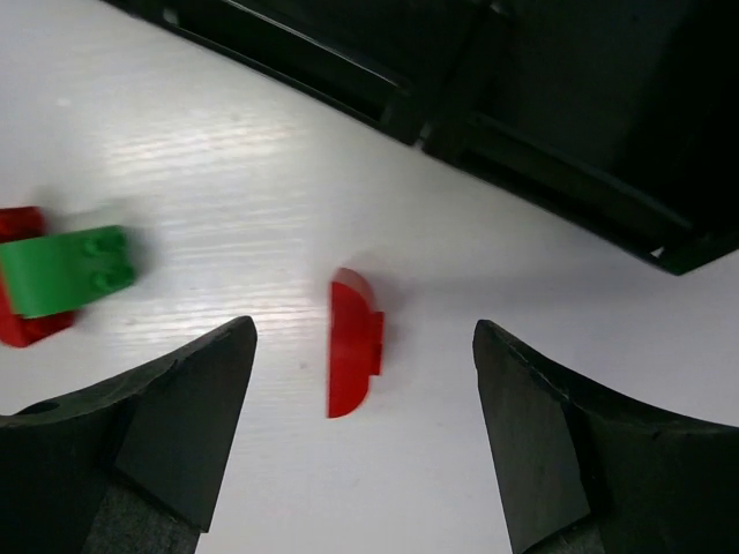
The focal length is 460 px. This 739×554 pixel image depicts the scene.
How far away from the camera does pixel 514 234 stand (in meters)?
0.214

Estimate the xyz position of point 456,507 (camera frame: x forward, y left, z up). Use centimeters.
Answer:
(24.5, -4.2, -12.6)

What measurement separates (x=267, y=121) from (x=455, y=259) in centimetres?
10.9

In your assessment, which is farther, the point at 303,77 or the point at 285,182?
the point at 285,182

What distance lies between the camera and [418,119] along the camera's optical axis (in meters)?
0.165

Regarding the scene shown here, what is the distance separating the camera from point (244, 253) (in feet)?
0.725

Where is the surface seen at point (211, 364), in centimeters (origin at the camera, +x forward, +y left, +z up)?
(11.4, 4.2, -2.3)

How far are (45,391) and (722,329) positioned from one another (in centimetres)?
35.0

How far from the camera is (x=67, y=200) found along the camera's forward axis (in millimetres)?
219

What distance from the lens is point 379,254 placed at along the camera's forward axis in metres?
0.218

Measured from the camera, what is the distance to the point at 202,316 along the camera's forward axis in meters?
0.229

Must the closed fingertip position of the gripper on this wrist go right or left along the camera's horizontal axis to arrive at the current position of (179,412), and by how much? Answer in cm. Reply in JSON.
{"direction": "left", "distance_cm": 3.7}

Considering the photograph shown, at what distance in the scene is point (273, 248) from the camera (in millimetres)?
220

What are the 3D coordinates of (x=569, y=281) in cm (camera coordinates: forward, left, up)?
(21.7, -9.2, -0.3)

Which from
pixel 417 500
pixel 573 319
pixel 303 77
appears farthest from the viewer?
pixel 417 500

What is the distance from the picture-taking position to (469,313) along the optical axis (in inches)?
8.75

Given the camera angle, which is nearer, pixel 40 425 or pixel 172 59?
pixel 40 425

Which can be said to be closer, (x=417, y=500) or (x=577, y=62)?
(x=577, y=62)

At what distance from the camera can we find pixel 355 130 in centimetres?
20.7

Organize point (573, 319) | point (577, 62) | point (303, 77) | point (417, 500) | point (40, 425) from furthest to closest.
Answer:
point (417, 500), point (573, 319), point (577, 62), point (303, 77), point (40, 425)

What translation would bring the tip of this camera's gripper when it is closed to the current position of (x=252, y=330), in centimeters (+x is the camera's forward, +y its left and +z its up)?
(0.3, 3.7, 0.0)

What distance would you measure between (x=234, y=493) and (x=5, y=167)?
0.667ft

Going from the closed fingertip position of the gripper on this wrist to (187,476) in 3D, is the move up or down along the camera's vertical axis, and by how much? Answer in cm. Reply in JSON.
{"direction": "down", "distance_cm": 2.6}

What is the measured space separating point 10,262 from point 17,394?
3.86 inches

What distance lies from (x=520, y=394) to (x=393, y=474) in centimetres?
16.6

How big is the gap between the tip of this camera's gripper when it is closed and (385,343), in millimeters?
77

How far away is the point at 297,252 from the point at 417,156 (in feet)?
0.239
